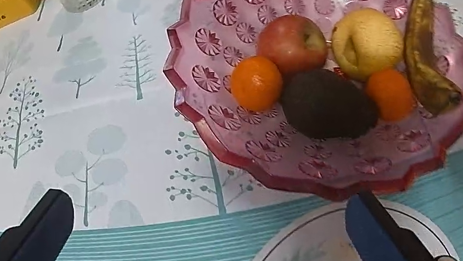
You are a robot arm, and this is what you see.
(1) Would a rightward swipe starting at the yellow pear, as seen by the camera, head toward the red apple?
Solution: no
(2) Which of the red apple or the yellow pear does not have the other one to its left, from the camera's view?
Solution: the red apple
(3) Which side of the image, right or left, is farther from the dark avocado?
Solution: left
